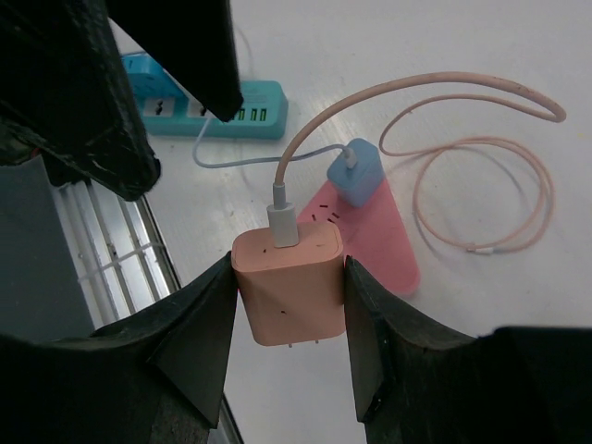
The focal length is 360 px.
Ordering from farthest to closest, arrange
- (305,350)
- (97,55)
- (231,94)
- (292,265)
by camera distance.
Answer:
(305,350)
(231,94)
(292,265)
(97,55)

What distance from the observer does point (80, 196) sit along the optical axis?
40.2 cm

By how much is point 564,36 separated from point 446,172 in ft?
0.58

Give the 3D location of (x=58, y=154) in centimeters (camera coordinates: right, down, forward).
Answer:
(-6.1, -1.7, 9.0)

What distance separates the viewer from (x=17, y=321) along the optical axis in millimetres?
387

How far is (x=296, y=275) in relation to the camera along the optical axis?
132 mm

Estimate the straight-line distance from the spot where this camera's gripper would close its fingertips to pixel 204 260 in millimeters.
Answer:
238

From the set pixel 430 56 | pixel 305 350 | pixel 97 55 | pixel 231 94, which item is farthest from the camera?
pixel 430 56

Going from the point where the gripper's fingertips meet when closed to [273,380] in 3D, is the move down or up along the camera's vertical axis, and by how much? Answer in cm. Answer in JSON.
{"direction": "down", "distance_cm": 13.0}

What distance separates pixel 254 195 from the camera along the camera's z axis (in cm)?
37.0

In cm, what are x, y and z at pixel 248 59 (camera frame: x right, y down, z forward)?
(-6.1, -17.7, 40.1)

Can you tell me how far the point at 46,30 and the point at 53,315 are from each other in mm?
400

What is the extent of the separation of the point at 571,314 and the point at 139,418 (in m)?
0.35

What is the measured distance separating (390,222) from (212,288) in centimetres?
21.9

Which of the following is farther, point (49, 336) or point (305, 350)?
point (49, 336)

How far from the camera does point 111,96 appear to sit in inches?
3.17

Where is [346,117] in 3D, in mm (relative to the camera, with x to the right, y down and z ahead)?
(43, -105, 369)

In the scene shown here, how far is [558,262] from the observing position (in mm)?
313

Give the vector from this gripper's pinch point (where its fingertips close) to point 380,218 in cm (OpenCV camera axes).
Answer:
(7.0, -2.0, 15.5)

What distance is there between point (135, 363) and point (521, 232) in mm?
345

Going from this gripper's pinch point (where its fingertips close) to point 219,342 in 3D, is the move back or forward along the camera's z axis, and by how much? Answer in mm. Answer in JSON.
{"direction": "back", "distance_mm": 36}

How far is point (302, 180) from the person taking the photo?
0.36 meters

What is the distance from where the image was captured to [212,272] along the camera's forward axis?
123mm

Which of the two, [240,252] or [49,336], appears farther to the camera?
[49,336]

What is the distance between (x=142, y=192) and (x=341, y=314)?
0.287ft

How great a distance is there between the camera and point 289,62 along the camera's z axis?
39.1 centimetres

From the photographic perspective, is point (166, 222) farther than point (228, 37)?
Yes
